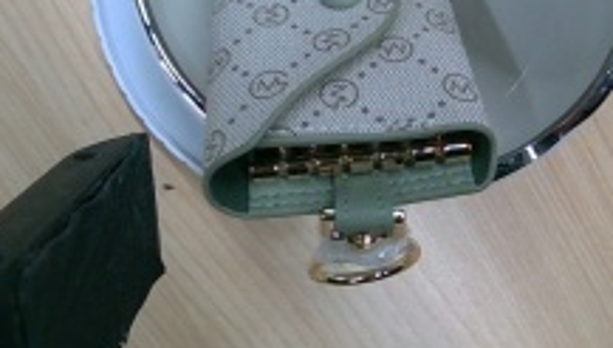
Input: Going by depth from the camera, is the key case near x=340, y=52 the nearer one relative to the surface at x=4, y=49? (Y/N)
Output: Y
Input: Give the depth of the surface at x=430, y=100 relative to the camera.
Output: Around 12.8 cm
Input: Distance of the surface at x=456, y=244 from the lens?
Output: Around 23.6 cm
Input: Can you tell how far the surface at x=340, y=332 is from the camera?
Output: Around 23.1 cm
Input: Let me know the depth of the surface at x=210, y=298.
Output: Around 22.5 cm
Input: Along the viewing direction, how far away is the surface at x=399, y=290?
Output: Around 23.4 cm
